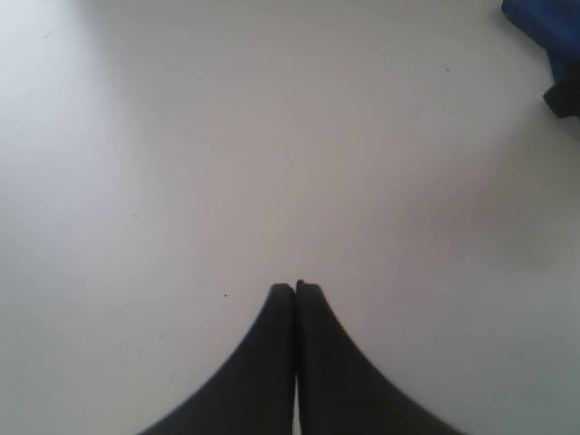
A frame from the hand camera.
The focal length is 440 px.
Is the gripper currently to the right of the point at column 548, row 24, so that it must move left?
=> No.
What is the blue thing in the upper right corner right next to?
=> a black object
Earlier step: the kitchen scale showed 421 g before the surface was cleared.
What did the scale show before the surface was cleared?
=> 421 g
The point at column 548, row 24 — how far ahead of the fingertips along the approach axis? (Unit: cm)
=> Approx. 30.6 cm.
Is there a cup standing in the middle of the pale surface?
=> No, the middle of the surface is bare.
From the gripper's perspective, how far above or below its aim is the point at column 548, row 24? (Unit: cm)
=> Up by 7.6 cm.
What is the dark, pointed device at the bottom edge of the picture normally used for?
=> It is a gripper, used for grasping and holding objects.
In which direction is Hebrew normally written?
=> right to left
